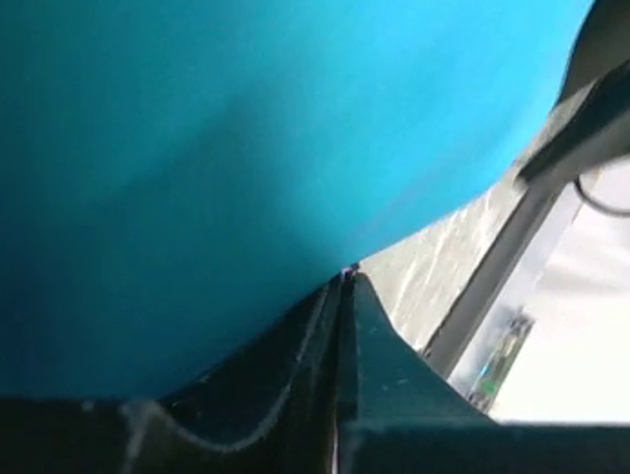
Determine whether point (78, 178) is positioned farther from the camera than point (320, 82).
Nope

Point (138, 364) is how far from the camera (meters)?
About 0.106 m

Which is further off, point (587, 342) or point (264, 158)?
Point (587, 342)

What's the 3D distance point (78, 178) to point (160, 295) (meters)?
About 0.025 m

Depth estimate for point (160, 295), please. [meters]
About 0.103 m

